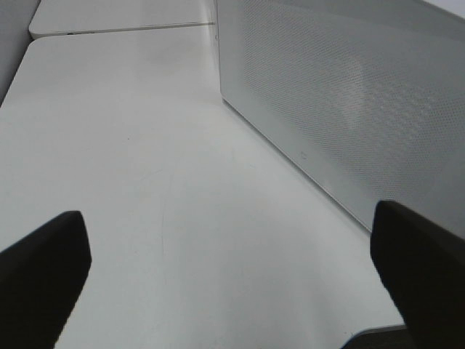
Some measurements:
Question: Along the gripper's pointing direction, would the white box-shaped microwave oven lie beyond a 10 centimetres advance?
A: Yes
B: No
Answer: A

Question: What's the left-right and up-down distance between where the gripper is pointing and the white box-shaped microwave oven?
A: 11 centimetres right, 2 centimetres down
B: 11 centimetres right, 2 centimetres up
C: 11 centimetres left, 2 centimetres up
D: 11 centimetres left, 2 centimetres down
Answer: B

